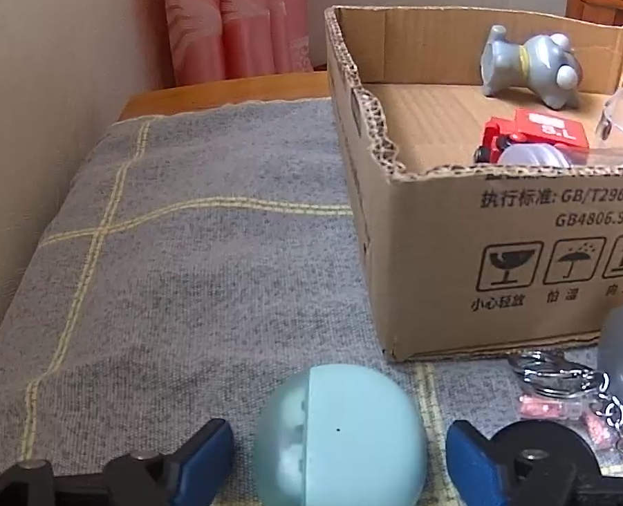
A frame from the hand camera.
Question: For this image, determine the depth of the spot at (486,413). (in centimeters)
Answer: 16.2 cm.

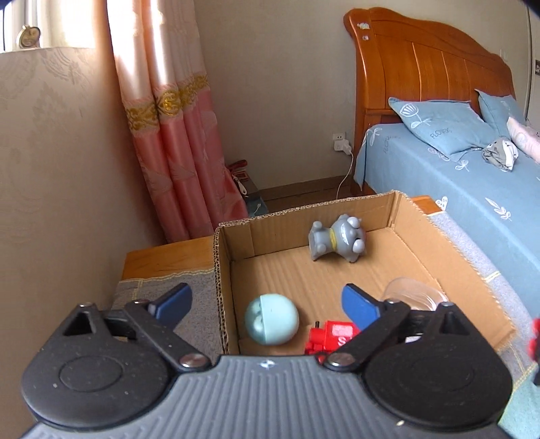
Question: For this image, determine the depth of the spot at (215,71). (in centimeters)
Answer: 94.7 cm.

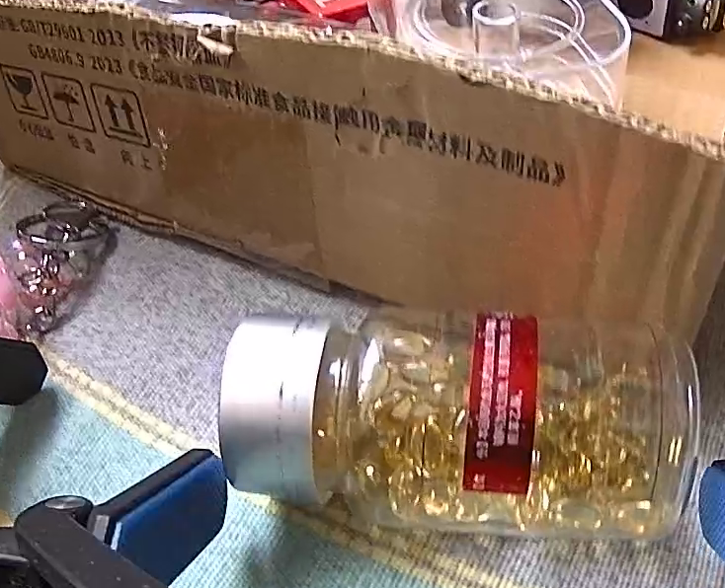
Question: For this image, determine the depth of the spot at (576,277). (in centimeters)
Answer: 15.8 cm.

